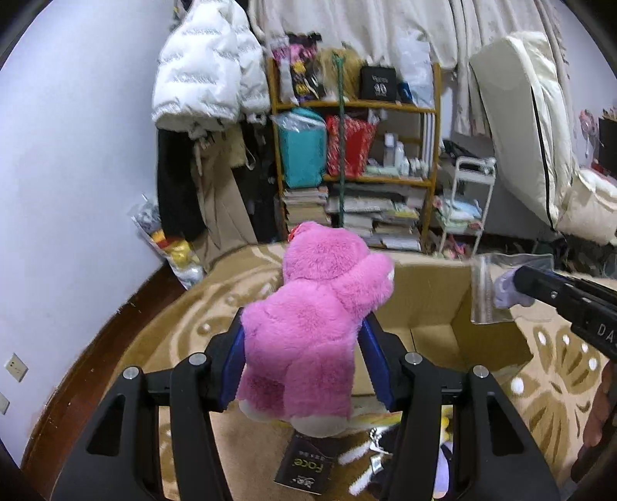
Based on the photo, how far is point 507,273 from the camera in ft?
0.45

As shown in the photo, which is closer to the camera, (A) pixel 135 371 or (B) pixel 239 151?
(A) pixel 135 371

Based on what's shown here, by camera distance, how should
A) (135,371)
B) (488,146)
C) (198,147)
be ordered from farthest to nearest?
1. (488,146)
2. (198,147)
3. (135,371)

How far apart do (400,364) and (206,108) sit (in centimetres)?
72.5

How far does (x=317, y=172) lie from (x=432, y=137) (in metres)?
0.60

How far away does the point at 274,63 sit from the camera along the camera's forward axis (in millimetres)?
731

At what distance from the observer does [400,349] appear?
0.274 ft

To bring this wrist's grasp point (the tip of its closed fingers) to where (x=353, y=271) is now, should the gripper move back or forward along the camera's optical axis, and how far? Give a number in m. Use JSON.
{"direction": "back", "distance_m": 0.020}

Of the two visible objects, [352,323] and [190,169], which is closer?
[352,323]

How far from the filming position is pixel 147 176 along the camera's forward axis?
2.911 feet

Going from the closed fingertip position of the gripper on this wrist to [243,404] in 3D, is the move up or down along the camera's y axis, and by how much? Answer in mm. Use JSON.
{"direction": "down", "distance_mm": 45}

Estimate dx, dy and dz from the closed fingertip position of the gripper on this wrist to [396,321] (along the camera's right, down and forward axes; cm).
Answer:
(12.2, 5.8, 16.2)

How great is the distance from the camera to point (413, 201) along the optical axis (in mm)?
1037

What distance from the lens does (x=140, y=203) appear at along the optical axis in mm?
848

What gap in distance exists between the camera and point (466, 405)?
0.175 feet

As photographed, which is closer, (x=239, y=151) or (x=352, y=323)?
(x=352, y=323)

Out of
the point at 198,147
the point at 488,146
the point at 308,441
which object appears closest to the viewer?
the point at 308,441

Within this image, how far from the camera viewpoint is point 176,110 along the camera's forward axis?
49.2cm

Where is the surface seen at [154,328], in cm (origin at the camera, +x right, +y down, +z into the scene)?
(-28.7, 14.5, 37.1)

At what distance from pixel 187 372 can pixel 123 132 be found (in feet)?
3.69

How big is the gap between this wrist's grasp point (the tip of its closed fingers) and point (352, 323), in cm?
3.6

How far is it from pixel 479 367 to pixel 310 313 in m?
0.07

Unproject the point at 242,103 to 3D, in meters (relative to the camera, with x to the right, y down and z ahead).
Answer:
(-0.228, -0.538, 0.724)

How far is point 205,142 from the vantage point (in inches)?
31.29

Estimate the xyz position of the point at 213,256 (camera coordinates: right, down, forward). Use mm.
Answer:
(-426, 23, 1051)

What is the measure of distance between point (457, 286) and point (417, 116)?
3.569 feet

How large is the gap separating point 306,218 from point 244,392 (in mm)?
998
